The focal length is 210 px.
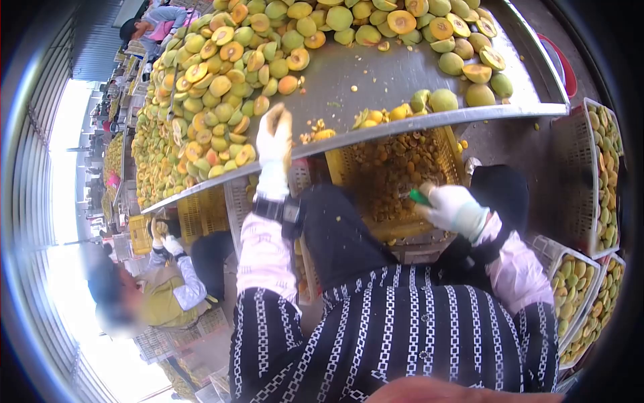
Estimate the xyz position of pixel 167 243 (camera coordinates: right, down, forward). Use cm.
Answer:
(-76.9, 21.0, 81.8)

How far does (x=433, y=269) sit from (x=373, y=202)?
44.6 centimetres

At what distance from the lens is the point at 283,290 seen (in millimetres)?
289

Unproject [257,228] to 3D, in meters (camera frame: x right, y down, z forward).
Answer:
(-0.101, 0.042, 0.324)

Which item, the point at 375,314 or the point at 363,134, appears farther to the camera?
the point at 363,134

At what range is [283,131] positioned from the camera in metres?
0.340

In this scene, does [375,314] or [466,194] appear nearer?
[375,314]

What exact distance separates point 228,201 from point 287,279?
60.9cm

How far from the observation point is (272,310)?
241 mm

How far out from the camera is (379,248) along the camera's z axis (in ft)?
1.470

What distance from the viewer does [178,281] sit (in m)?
0.764

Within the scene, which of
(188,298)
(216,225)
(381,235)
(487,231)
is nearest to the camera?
(487,231)

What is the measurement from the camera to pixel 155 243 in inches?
33.69

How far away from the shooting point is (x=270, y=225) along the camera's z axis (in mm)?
325

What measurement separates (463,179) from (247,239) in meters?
0.493

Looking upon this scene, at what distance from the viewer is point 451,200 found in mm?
280

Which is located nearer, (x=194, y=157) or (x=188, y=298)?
(x=194, y=157)

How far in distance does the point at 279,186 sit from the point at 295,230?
0.081 metres

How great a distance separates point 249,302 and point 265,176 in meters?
0.209

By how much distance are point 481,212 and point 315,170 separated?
624 mm

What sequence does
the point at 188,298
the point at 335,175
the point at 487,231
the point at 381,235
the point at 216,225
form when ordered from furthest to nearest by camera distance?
1. the point at 216,225
2. the point at 188,298
3. the point at 335,175
4. the point at 381,235
5. the point at 487,231

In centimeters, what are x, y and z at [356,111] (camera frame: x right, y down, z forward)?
(7.9, -19.2, 40.3)

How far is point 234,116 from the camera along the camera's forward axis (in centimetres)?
51.5
